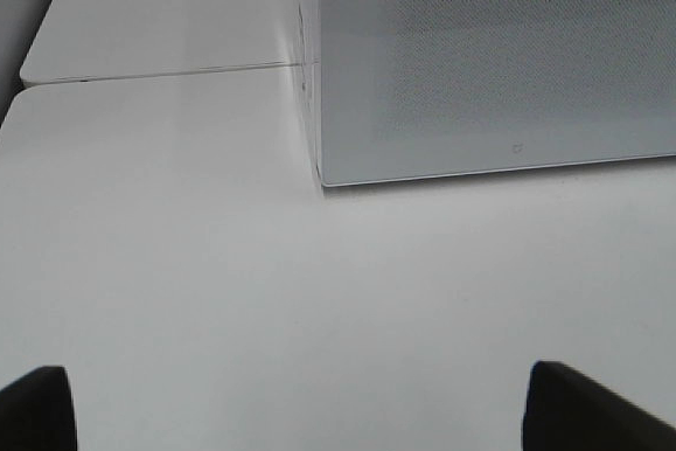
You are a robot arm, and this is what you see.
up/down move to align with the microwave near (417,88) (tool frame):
Up 3cm.
